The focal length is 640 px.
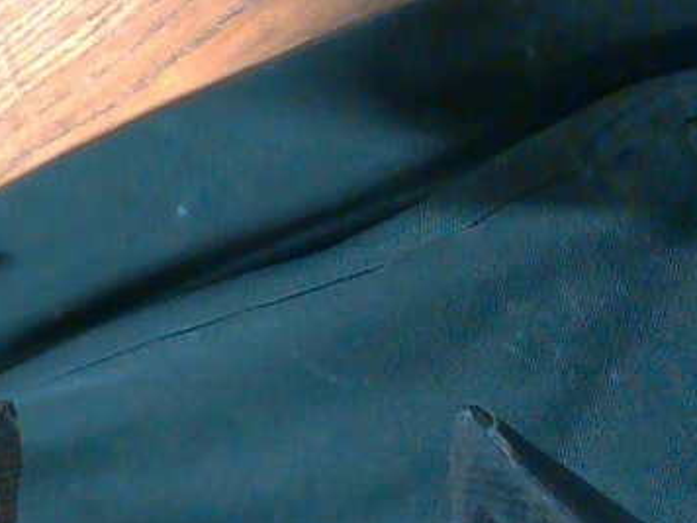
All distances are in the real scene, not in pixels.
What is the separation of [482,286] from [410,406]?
0.04 metres

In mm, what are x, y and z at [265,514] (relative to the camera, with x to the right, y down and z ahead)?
(-31, 91, 232)

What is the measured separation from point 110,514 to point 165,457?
0.128ft

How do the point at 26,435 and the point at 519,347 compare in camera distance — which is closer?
the point at 519,347

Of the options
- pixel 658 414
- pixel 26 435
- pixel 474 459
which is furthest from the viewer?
pixel 26 435

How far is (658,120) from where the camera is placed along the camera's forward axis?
18.5 cm

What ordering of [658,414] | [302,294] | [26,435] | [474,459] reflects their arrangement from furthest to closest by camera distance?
1. [26,435]
2. [302,294]
3. [658,414]
4. [474,459]

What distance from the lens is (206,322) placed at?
234mm

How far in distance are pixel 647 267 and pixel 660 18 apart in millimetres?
70

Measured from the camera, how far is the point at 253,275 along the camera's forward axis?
0.751 feet

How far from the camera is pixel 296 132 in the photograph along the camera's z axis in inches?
8.79

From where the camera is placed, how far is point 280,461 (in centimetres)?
22.9

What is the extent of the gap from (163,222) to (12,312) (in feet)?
0.29

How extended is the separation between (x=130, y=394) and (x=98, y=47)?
14.4 centimetres

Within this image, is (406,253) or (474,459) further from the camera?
(406,253)

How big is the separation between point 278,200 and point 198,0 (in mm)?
86

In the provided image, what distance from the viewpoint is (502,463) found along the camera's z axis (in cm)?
8.4

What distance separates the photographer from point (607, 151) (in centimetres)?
19.2

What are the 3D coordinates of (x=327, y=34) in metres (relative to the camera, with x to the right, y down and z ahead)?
(-0.007, -0.080, 0.221)

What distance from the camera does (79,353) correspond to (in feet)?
0.81

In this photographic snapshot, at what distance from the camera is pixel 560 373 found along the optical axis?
0.20 m

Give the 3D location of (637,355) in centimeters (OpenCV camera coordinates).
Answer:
(8.0, 2.6, 19.7)

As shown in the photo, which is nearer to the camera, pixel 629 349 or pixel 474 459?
pixel 474 459
